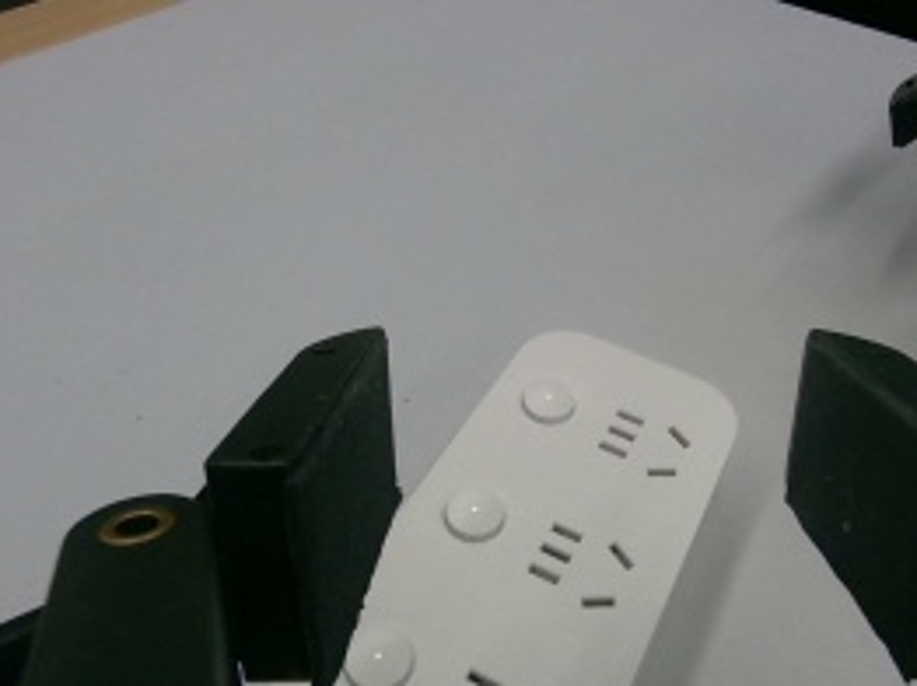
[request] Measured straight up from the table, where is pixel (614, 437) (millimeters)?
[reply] ~31 mm
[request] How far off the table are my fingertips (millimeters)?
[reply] ~100 mm
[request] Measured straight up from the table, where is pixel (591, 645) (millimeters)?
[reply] ~31 mm
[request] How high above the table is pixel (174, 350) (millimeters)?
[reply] ~0 mm
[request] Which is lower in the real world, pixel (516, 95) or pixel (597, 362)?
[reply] Pixel (516, 95)
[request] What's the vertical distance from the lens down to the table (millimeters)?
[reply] ~189 mm
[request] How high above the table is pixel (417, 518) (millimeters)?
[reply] ~31 mm
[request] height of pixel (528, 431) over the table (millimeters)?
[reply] ~31 mm
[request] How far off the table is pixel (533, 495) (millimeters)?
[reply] ~31 mm
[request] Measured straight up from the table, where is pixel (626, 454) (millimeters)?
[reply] ~31 mm
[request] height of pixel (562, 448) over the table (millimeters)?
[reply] ~31 mm
